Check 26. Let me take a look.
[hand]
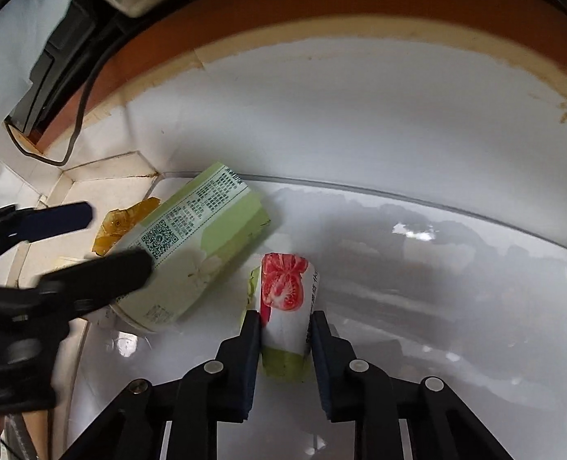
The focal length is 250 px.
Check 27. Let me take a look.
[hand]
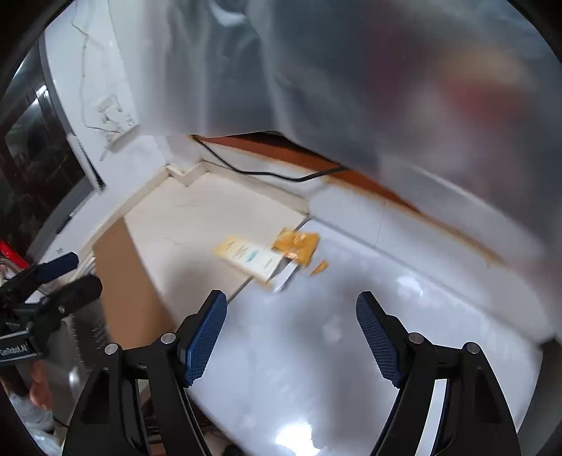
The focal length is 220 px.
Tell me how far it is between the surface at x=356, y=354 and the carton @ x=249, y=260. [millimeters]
~225 mm
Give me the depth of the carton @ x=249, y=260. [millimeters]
~356 mm
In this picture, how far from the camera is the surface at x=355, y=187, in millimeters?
~292 mm
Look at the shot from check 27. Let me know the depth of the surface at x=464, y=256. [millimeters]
~223 mm
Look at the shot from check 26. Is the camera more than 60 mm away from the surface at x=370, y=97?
yes
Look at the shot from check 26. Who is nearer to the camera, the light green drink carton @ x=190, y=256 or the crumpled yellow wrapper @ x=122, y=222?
the light green drink carton
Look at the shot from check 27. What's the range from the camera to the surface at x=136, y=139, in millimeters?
~529 mm
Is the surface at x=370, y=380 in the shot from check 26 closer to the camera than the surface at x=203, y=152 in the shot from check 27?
yes
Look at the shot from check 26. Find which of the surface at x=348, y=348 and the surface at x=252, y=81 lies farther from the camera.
the surface at x=252, y=81
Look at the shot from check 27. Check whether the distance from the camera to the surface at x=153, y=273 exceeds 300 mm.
yes
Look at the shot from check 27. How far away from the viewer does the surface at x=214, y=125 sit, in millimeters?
~289 mm
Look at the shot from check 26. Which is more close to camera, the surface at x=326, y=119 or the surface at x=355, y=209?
the surface at x=326, y=119
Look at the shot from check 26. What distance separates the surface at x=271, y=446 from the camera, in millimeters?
~105 mm
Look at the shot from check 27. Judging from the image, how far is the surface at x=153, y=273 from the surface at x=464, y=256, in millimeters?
~590 mm
